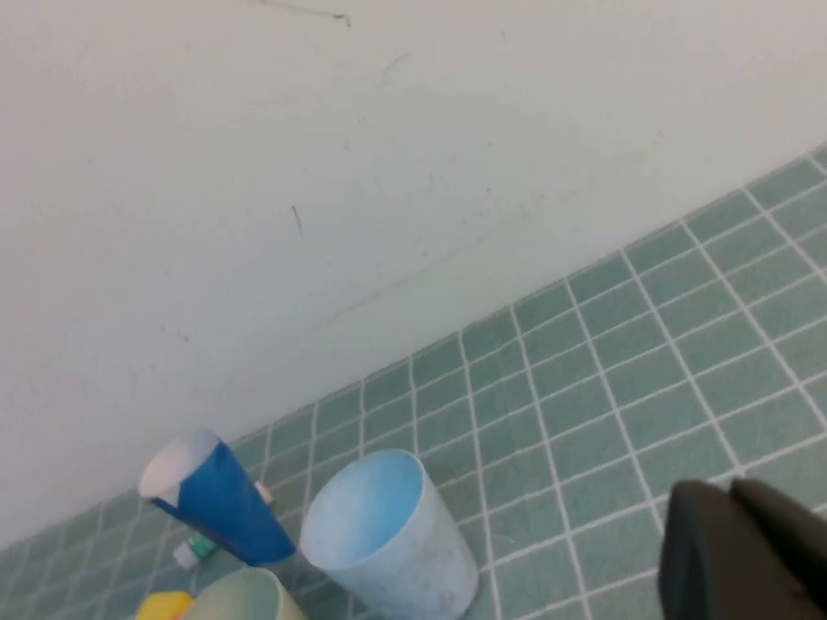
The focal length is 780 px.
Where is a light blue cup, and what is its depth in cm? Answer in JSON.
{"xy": [380, 530], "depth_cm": 43.4}
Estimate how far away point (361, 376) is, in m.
0.649
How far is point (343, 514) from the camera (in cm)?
43.0
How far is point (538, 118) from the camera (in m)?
0.537
